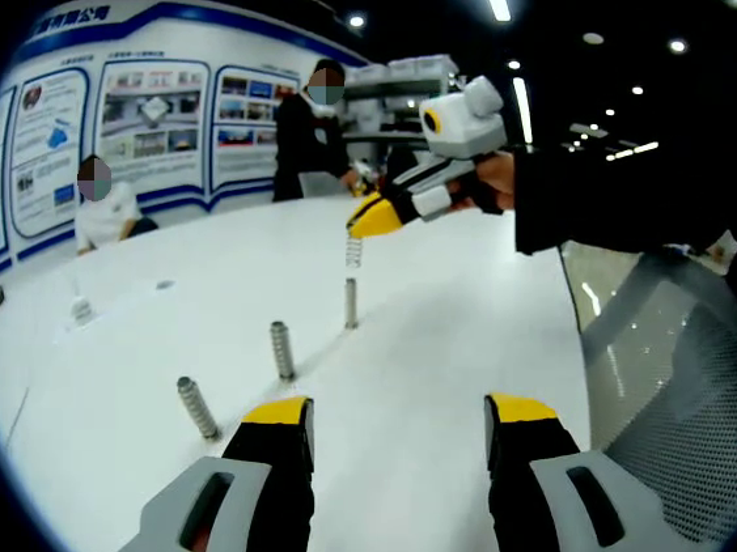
So how far away from us is the spot at (255,192) in this picture? Use a full sentence.
The depth of the spot at (255,192) is 235.1 cm.
distance camera the spot at (176,177)
Use a full sentence.
The spot at (176,177) appears at a camera distance of 164.9 cm.
Kindly provide the distance between the spot at (267,140) and the spot at (176,177). Use a full sentence.
The spot at (176,177) lies at a distance from the spot at (267,140) of about 95.5 cm.
Estimate how far from the lens the spot at (621,323) is. Use a full sentence.
From the lens, the spot at (621,323) is about 22.5 cm away.
Tell me the distance between the camera and the spot at (267,140). Use a full sentence.
Seen from the camera, the spot at (267,140) lies at a depth of 225.6 cm.
Work out whether the spot at (431,459) or the spot at (538,294) is the more distant one. Use a full sentence.
Checking the spot at (431,459) against the spot at (538,294), the farther from the camera turns out to be the spot at (538,294).
How far do you reckon the spot at (432,301) is from the spot at (255,192)? Use a full sentence.
Measured point to point, the spot at (432,301) and the spot at (255,192) are 241.8 cm apart.
